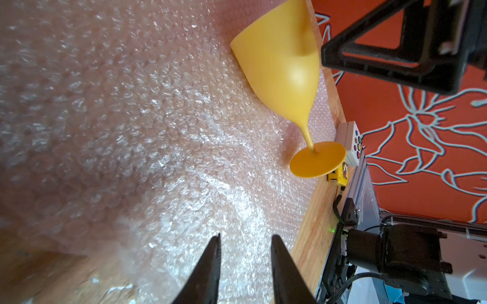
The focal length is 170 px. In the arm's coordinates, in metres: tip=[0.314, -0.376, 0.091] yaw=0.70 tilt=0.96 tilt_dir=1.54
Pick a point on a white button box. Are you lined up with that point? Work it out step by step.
White button box: at (352, 142)
Going straight down, the gripper lands at: (188, 223)
Error right in the image ≈ 0.341 m
Error up in the image ≈ 0.110 m
Image right, in the arm's axes = (cos(yaw), sin(yaw)) = (cos(0.70), sin(0.70)) = (0.765, 0.644)
Image up, in the arm's axes = (-sin(yaw), cos(yaw)) = (-0.644, 0.765)
Move = error right * image right + error up * image up = 0.341 * (0.765, 0.644) + 0.110 * (-0.644, 0.765) = (0.190, 0.304) m
Target = tip + move = (0.314, -0.376) + (0.190, 0.304) = (0.504, -0.072) m
Distance to move = sqrt(0.190^2 + 0.304^2) = 0.358 m
Lined up (within 0.02 m)? 0.358 >= 0.02, so no
